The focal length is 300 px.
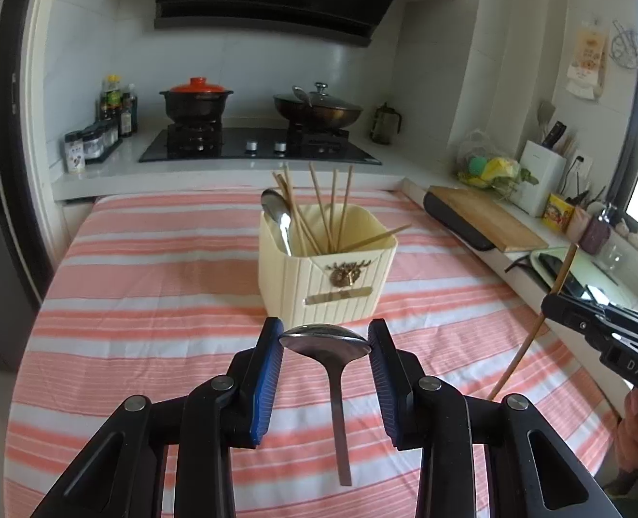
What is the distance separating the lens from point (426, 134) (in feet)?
3.507

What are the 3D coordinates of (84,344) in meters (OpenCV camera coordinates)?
(-0.310, 0.115, 0.292)

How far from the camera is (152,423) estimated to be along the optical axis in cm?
6.4

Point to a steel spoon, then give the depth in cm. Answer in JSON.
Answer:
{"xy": [326, 341], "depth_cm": 11.2}

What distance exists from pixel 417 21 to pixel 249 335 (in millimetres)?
1393

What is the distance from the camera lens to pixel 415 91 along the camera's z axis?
107.8cm

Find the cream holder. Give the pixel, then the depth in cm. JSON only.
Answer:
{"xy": [326, 269], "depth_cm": 34.5}

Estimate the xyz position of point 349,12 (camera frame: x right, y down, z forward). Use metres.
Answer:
(0.115, -0.967, 0.870)

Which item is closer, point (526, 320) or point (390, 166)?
point (526, 320)

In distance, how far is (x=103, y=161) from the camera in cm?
67.0

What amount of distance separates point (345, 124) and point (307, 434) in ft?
3.111

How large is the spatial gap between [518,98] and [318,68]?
0.839 metres

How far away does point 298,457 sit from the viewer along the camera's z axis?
0.253 meters

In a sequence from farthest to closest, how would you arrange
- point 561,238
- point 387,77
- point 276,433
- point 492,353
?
point 387,77, point 561,238, point 492,353, point 276,433

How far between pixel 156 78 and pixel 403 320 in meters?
1.236

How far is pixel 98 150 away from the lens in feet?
2.143

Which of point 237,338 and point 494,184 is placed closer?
point 237,338

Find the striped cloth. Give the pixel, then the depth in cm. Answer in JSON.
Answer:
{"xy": [142, 319], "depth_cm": 35.3}

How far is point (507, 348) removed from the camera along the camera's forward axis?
0.411 metres

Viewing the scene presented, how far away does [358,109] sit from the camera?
0.926m
